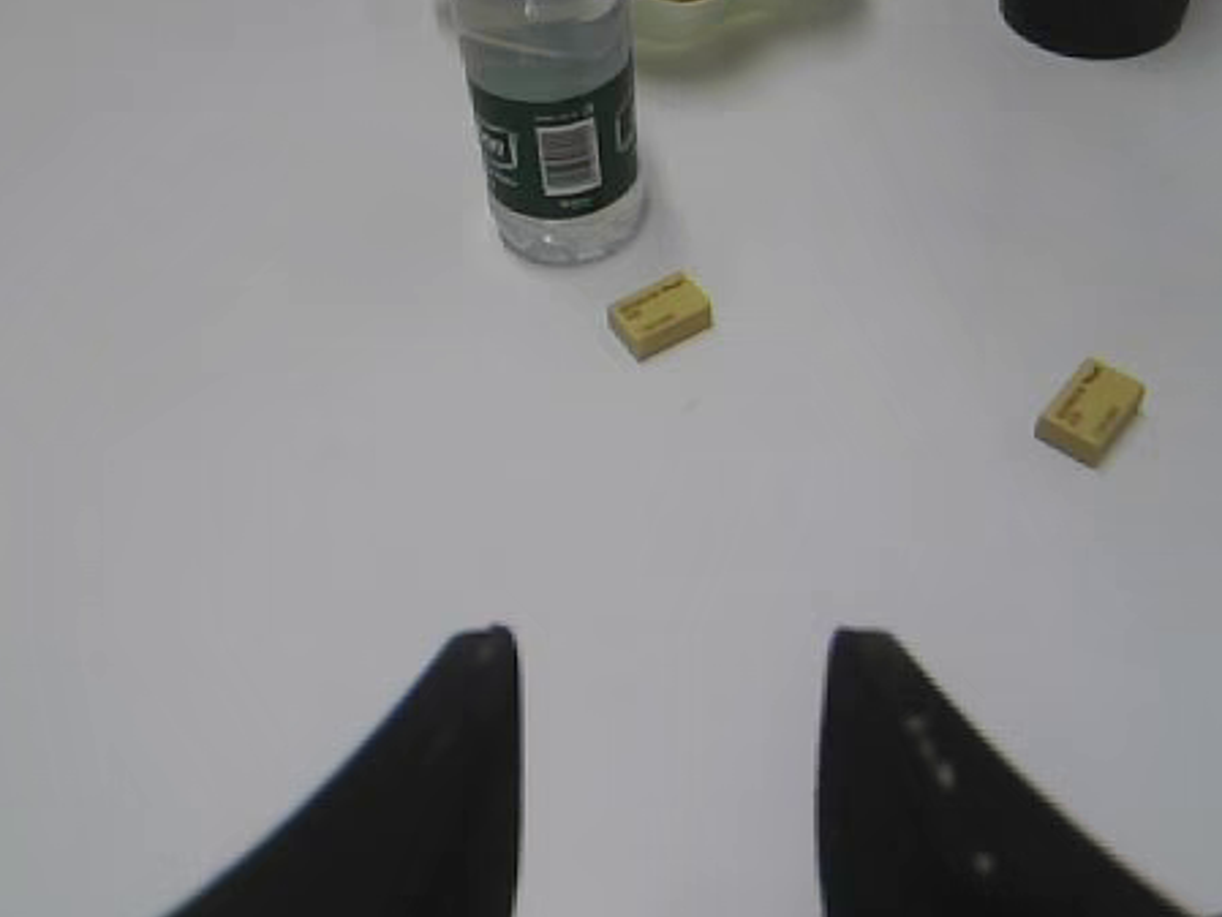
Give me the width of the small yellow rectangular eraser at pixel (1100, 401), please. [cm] 2.2
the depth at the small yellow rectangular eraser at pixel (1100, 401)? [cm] 43.1
